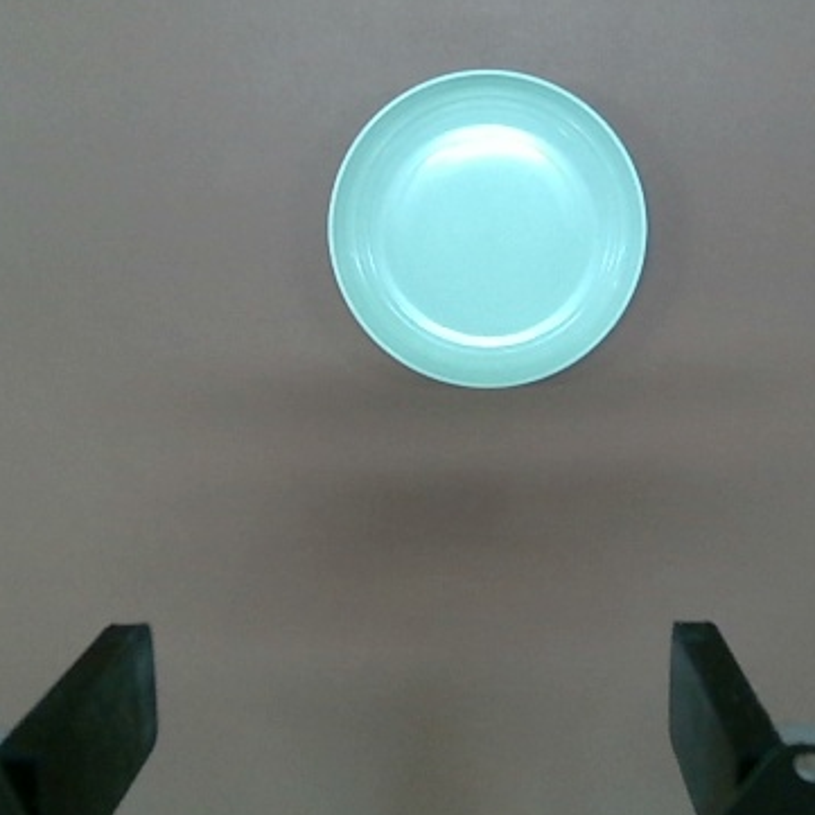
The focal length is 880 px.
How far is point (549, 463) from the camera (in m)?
0.589
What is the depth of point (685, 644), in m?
0.145
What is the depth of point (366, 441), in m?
0.591
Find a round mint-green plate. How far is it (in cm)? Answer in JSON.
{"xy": [486, 220], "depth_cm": 56.3}
